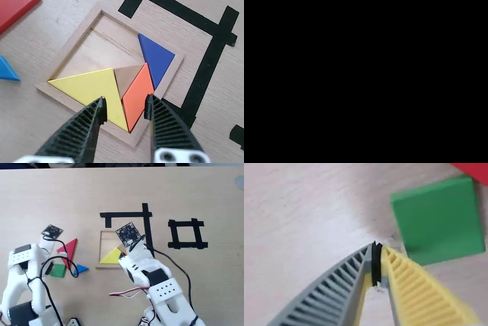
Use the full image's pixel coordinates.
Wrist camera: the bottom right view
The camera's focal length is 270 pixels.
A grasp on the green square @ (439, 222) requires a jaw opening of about 3.7 cm.
